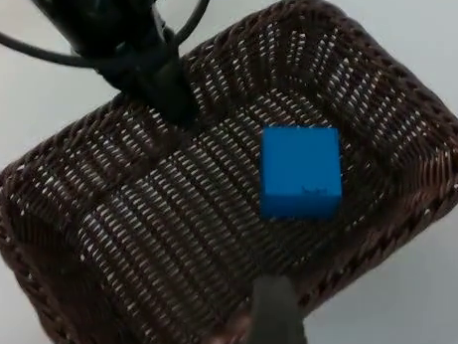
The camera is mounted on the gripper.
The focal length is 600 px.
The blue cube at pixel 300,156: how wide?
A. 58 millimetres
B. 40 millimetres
A. 58 millimetres
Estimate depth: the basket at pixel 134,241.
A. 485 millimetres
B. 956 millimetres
A. 485 millimetres
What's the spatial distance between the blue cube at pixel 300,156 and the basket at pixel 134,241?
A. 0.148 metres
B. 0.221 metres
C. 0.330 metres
A. 0.148 metres
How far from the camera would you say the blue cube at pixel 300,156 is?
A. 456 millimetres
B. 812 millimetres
A. 456 millimetres
